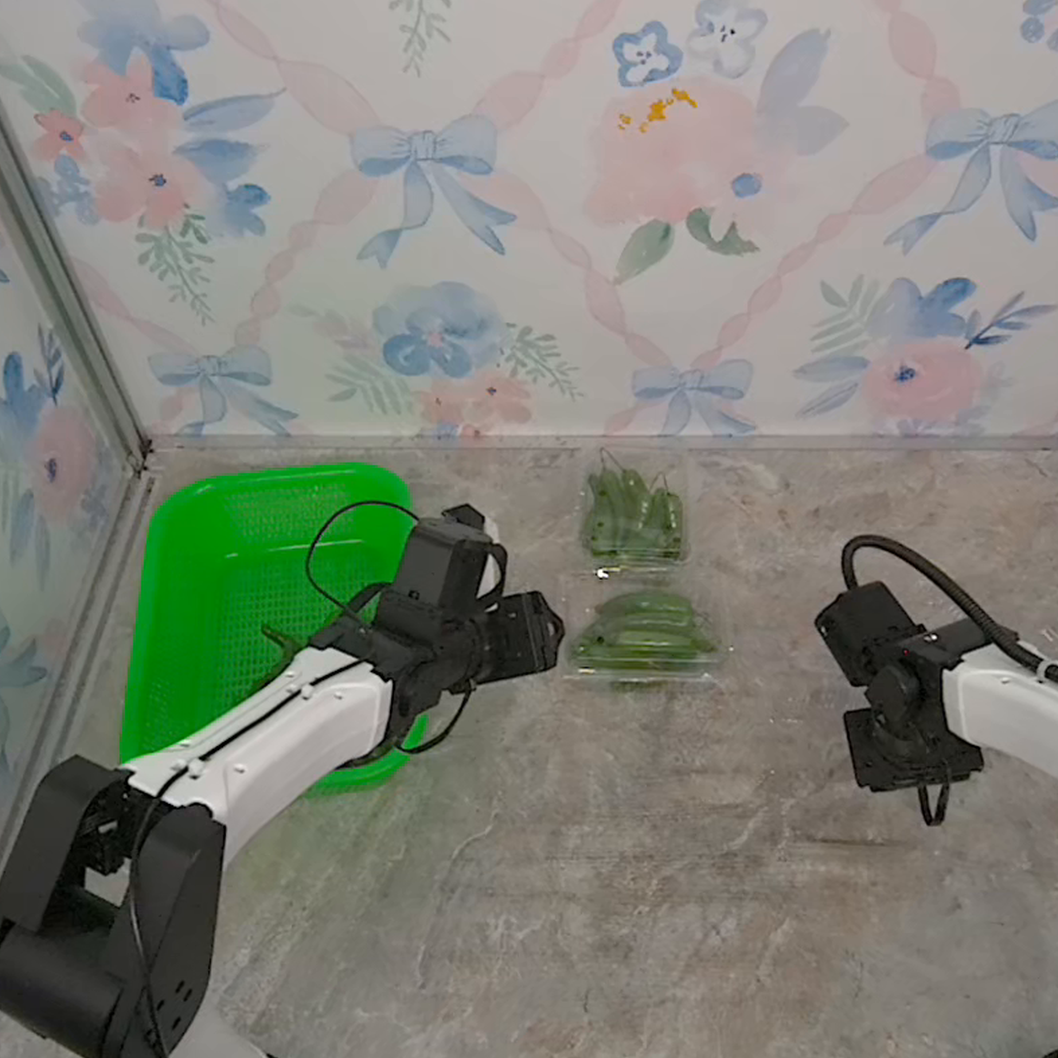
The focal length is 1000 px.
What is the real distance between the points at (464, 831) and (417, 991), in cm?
14.4
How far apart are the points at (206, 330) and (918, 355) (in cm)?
82.0
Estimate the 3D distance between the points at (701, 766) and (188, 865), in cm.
60.1
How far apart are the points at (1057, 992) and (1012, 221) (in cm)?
74.0
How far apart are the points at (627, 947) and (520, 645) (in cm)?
28.2
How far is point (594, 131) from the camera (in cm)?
96.9
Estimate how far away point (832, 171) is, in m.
0.99
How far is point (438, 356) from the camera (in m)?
1.17
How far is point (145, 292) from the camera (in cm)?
109.6
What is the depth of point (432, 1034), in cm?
81.6
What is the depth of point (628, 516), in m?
1.12
